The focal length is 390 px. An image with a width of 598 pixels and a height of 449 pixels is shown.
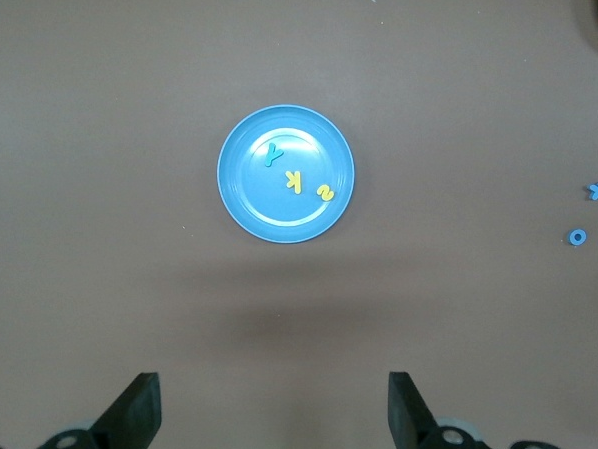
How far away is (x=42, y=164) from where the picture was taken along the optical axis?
0.582 meters

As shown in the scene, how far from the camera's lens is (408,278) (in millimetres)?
602

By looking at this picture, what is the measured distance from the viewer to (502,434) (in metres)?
0.634

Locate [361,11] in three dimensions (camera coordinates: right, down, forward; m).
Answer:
(0.089, -0.302, 0.554)

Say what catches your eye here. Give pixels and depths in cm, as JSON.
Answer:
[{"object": "round mid-blue plate", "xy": [246, 194], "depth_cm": 57.9}]

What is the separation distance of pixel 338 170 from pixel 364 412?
397 mm

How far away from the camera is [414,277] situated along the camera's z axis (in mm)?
602

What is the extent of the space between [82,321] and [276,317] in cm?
31.0

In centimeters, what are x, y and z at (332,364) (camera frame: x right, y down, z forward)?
(5.4, 22.6, 61.9)

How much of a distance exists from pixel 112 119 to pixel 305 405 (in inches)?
21.19

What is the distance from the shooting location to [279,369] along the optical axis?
620 millimetres

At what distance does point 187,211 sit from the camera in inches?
23.22

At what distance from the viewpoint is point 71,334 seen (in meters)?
0.614

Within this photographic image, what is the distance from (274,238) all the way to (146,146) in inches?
9.24

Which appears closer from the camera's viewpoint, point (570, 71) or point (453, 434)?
point (453, 434)

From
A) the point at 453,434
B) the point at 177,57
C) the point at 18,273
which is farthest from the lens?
the point at 18,273

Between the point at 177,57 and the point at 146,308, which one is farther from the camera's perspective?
the point at 146,308

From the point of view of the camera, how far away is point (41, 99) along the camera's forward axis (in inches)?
22.46
